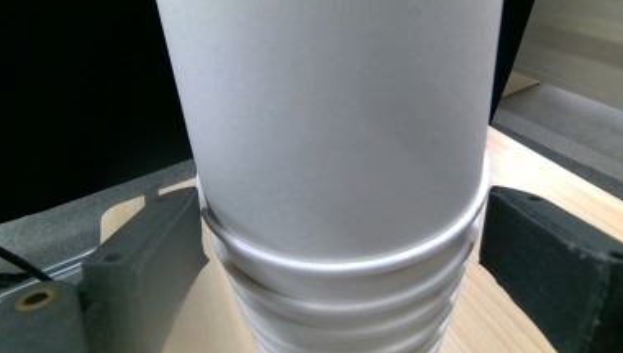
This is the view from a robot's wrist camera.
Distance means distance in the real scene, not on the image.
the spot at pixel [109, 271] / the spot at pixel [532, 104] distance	211 cm.
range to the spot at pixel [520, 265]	8 cm.
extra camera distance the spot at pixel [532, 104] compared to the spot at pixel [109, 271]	173 cm.
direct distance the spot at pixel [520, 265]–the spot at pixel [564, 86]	169 cm.
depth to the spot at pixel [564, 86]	142 cm.
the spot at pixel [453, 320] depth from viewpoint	33 cm.
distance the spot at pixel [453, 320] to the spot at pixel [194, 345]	25 cm.
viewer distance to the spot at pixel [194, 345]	34 cm.
